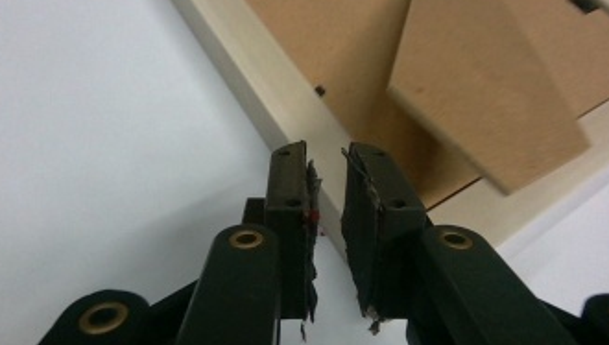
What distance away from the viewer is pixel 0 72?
15.8cm

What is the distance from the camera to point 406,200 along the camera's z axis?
8.0 centimetres

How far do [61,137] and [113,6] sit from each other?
0.08m

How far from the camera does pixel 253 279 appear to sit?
0.06 meters

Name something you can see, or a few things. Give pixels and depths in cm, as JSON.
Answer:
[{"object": "frame rail", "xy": [250, 72], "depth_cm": 16.1}]

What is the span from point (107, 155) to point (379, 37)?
0.438 ft

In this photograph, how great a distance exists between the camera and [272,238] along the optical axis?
0.07 meters

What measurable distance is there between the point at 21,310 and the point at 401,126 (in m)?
0.15

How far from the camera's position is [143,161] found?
6.00 inches

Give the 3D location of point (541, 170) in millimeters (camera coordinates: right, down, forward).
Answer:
(58, 0, 99)

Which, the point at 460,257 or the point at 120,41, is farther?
the point at 120,41

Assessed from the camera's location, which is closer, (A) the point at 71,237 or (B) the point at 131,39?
(A) the point at 71,237

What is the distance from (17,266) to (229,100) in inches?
3.91

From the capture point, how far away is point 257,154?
0.538 feet

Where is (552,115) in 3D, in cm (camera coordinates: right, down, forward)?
(7.5, -1.7, 12.3)

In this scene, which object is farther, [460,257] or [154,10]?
[154,10]

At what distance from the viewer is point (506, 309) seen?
5.5 cm

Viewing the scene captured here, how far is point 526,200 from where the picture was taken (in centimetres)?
15.9
